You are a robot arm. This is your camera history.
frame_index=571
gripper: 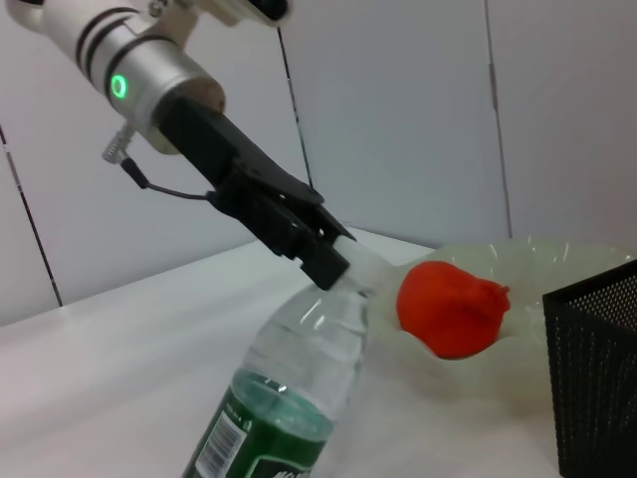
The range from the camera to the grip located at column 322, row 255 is 326 millimetres.
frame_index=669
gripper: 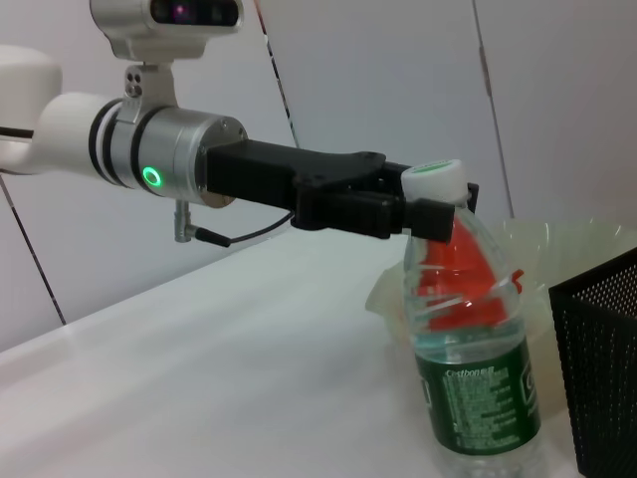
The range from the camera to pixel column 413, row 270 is 318 millimetres.
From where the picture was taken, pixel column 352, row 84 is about 763 millimetres away.
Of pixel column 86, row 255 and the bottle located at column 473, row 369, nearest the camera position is the bottle located at column 473, row 369.
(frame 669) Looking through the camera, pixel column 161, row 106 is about 362 millimetres away.
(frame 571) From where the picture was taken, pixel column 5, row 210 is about 794 millimetres away.
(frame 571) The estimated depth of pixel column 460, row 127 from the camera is 654 millimetres.
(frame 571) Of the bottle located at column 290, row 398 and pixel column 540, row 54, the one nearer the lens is the bottle located at column 290, row 398.
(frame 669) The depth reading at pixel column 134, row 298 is 841 millimetres.
